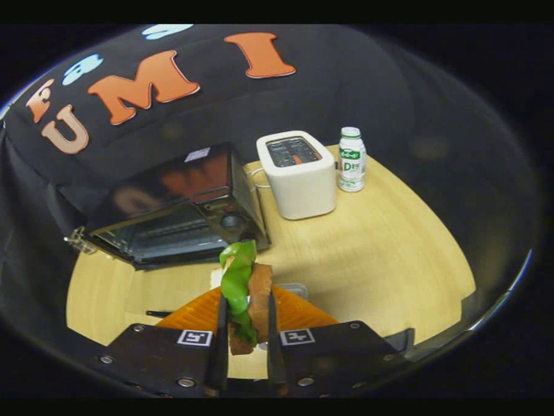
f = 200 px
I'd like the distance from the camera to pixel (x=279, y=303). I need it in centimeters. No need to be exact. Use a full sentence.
Seen from the camera, pixel (x=279, y=303) lies at a depth of 11 centimeters.
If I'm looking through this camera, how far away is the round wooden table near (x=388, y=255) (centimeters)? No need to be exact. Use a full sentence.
The distance from the camera to the round wooden table near (x=388, y=255) is 35 centimeters.
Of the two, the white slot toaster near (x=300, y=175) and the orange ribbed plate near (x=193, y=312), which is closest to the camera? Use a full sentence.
Out of the white slot toaster near (x=300, y=175) and the orange ribbed plate near (x=193, y=312), closest to the camera is the orange ribbed plate.
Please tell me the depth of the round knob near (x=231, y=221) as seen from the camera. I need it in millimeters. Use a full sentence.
The distance from the camera to the round knob near (x=231, y=221) is 284 millimeters.
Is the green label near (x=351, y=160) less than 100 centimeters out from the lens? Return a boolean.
True
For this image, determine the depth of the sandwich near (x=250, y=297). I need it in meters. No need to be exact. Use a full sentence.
Measured from the camera, the sandwich near (x=250, y=297) is 0.12 meters away.
